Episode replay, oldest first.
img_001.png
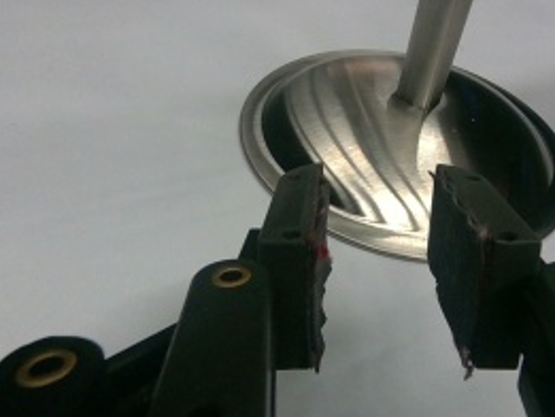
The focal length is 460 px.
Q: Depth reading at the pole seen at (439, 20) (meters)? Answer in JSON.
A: {"estimate_m": 0.159}
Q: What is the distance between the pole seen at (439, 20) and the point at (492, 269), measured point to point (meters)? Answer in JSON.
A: {"estimate_m": 0.120}
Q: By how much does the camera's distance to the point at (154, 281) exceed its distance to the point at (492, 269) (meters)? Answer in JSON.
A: {"estimate_m": 0.073}
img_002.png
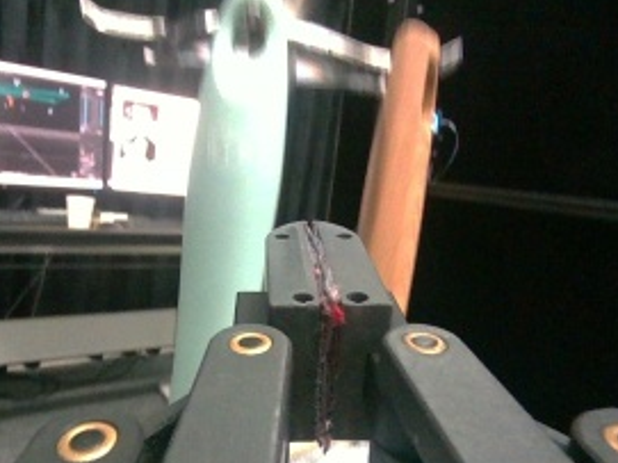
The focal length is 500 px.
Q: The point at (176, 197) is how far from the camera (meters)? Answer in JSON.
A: {"estimate_m": 1.716}
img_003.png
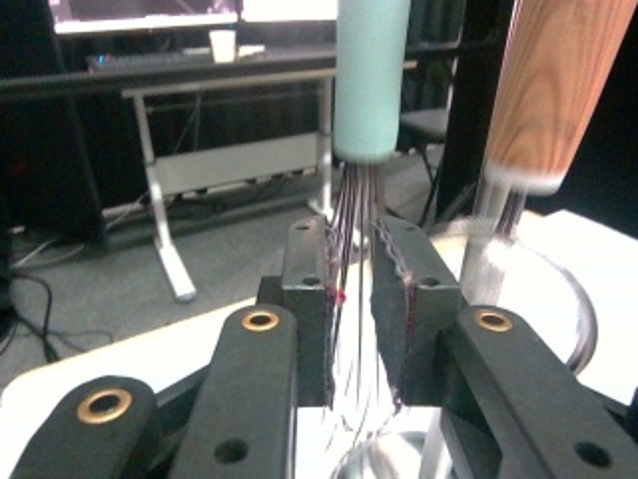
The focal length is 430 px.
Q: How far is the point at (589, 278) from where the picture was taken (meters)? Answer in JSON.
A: {"estimate_m": 0.556}
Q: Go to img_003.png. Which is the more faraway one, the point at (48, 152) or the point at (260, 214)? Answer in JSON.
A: {"estimate": "point at (260, 214)"}
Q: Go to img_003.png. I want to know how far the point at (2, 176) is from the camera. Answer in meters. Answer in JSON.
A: {"estimate_m": 1.657}
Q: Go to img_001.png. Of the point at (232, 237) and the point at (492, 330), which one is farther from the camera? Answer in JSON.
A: {"estimate": "point at (232, 237)"}
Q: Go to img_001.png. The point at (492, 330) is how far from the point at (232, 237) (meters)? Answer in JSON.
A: {"estimate_m": 0.097}
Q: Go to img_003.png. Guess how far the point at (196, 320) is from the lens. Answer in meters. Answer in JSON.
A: {"estimate_m": 0.495}
